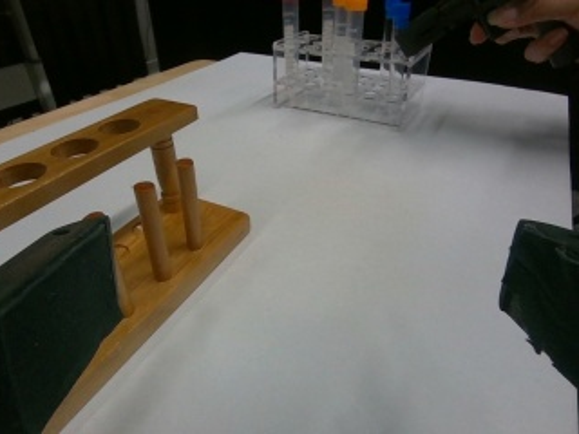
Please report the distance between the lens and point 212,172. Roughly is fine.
~34 cm
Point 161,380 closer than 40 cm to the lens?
Yes
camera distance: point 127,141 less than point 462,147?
Yes
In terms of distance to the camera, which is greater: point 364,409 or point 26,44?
Point 26,44
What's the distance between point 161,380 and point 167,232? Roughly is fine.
~10 cm
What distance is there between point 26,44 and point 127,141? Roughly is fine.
~172 cm
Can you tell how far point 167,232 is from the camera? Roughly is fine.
~25 cm
